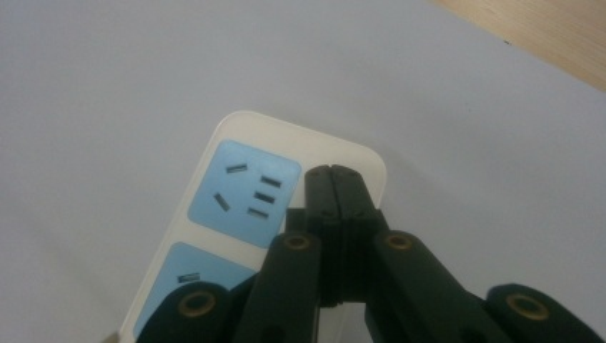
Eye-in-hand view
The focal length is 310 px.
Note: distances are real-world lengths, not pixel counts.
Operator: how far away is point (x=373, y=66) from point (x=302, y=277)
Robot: around 133 mm
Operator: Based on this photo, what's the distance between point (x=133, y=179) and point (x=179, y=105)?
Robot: around 43 mm
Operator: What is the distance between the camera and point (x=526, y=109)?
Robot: around 153 mm
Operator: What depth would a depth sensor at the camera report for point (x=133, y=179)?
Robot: around 148 mm
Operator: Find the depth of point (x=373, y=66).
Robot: around 162 mm
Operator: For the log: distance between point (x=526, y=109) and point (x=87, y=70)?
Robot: around 229 mm
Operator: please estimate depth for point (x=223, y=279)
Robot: around 107 mm
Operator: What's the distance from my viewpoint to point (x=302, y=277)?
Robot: around 61 mm
